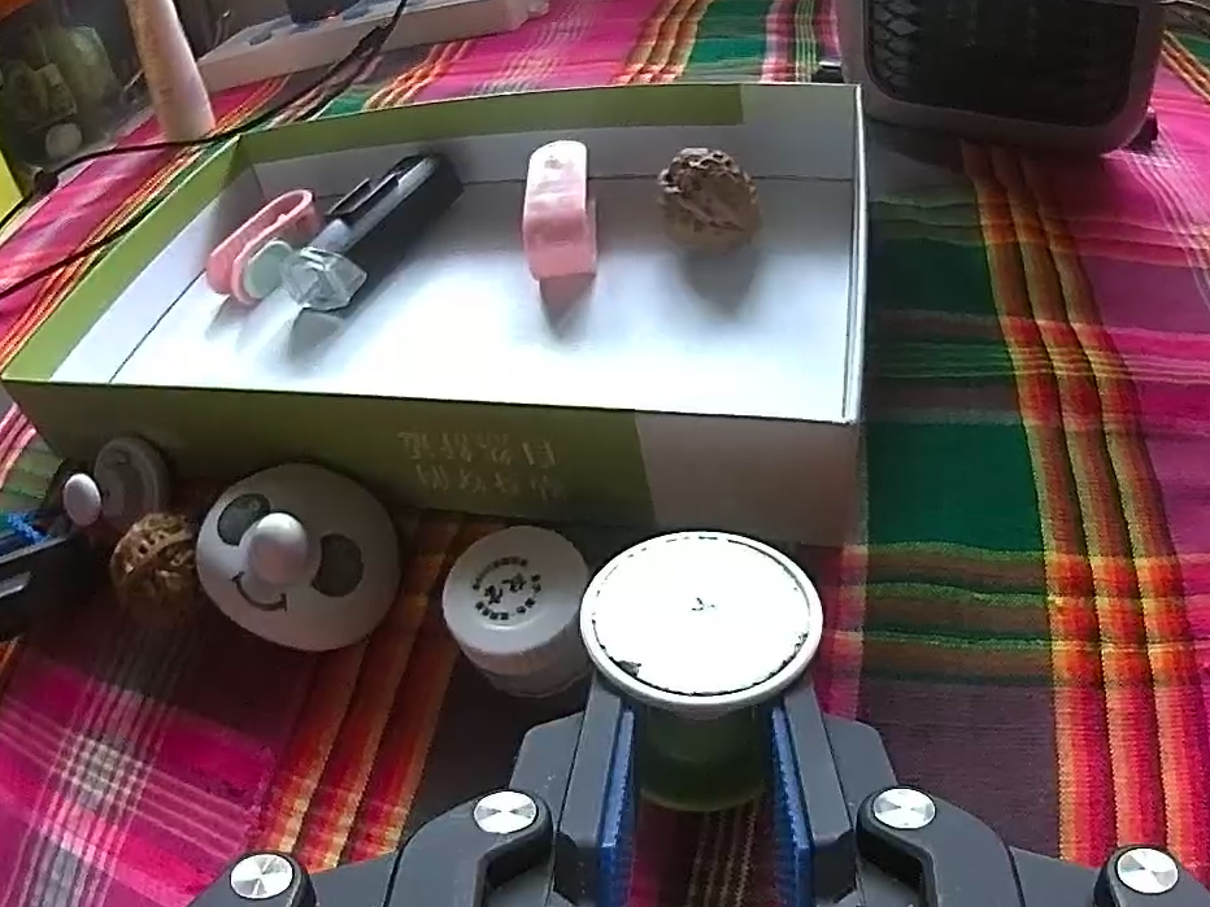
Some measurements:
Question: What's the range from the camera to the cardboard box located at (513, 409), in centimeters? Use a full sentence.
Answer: The cardboard box located at (513, 409) appears at a camera distance of 14.0 centimeters.

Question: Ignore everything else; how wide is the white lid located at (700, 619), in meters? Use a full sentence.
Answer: From the image, the width of the white lid located at (700, 619) is estimated at 0.034 meters.

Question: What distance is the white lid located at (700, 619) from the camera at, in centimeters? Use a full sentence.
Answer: The white lid located at (700, 619) sits 11.0 centimeters from the camera.

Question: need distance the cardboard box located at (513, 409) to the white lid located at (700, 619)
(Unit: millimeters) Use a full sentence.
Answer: The distance of the cardboard box located at (513, 409) from the white lid located at (700, 619) is about 54 millimeters.

